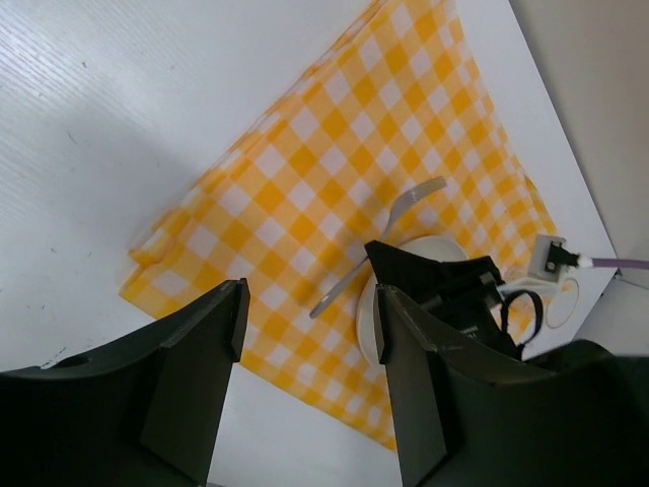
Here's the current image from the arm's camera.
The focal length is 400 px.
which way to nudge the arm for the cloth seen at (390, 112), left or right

right

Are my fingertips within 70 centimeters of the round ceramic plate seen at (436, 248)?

yep

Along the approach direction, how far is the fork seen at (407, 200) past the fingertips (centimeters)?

27 centimeters

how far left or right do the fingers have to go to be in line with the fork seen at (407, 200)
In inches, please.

right: 4 inches

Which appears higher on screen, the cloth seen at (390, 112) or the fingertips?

the cloth seen at (390, 112)

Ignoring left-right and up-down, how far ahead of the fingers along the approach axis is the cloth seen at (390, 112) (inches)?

12 inches

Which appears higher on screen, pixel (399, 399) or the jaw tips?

the jaw tips

